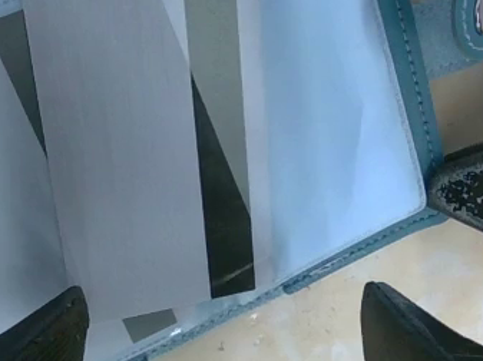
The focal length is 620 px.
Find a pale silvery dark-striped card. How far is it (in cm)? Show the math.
Location: (144, 23)
Edge pixels: (45, 146), (262, 116)
Span in pixels = √((262 - 45)² + (146 - 116)²) = 219 px
True span ≈ 5.4 cm
Depth = focal length · true span / span in pixels = 620 · 5.4 / 219 = 15.3 cm
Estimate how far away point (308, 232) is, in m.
0.174
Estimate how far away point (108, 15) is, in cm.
13.7
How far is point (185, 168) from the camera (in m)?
0.153
